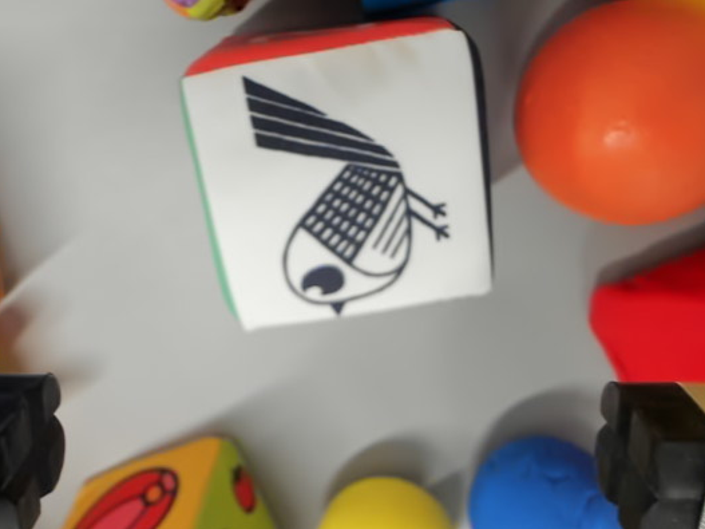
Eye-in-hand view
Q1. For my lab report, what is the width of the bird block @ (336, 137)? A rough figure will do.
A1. Roughly 77 millimeters.

